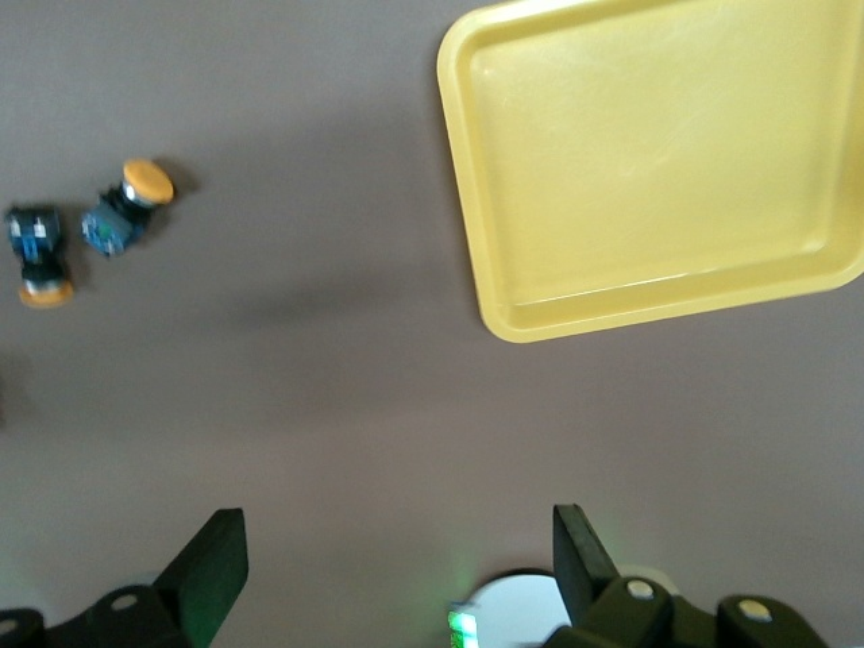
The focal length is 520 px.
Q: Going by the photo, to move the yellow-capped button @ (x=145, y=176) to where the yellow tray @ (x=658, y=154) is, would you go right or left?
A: right
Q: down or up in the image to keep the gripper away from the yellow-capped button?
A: down
